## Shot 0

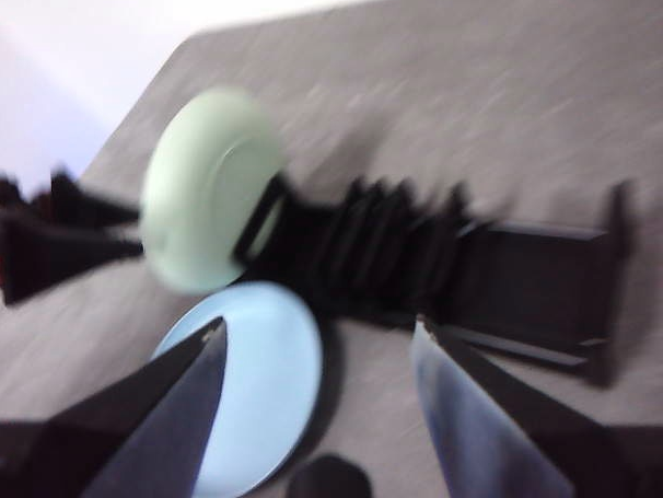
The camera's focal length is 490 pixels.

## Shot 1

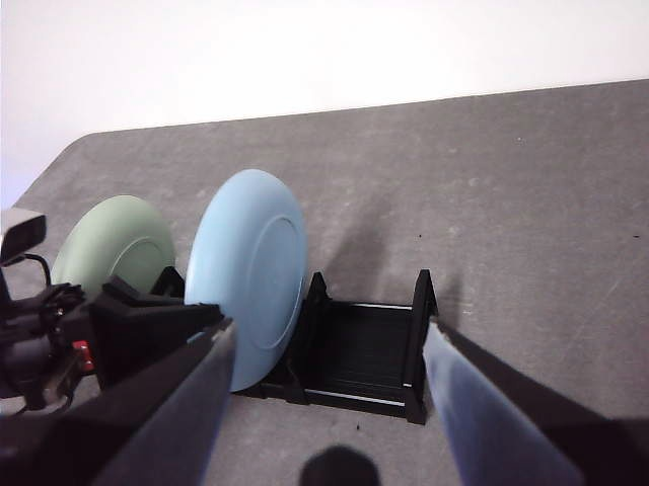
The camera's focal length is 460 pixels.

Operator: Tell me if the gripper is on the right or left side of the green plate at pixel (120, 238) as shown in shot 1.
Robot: right
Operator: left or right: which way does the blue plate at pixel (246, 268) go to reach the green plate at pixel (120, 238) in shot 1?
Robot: left
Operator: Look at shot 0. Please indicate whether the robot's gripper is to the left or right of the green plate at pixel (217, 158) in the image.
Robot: right
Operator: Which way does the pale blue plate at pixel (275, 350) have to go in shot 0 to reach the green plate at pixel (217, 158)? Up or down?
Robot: up
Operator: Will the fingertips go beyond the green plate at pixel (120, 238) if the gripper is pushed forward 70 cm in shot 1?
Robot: yes
